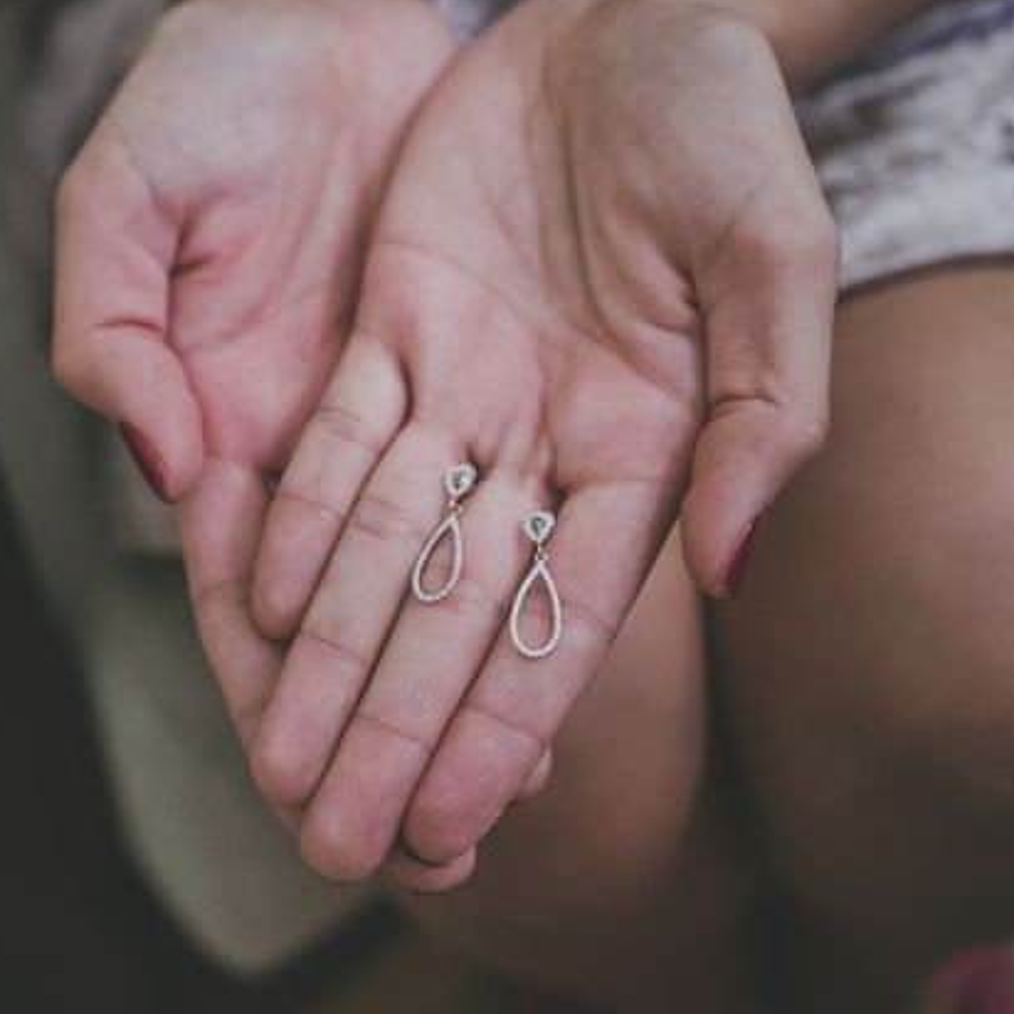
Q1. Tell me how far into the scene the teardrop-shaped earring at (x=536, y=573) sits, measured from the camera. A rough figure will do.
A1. around 0.37 m

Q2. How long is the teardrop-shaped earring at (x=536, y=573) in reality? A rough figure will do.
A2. around 0.03 m

